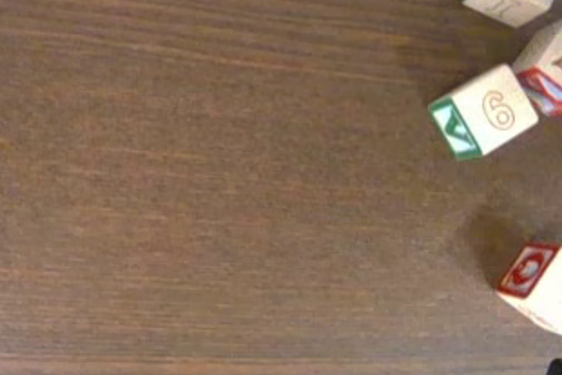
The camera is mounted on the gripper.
With the least rotation, the arm should get the pale cube near <557, 292> off the edge of the image. Should the camera yaw right or left?
Answer:
left
Between the pale cube near <557, 292> and the image centre, which has the larger pixel x-coordinate, the object or the centre?
Answer:
the object
If you slide a sheet of paper down over the printed photo from its top edge, which of the green-faced cube near <484, 113> or the pale cube near <557, 292> gets hidden first?
Answer:
the green-faced cube
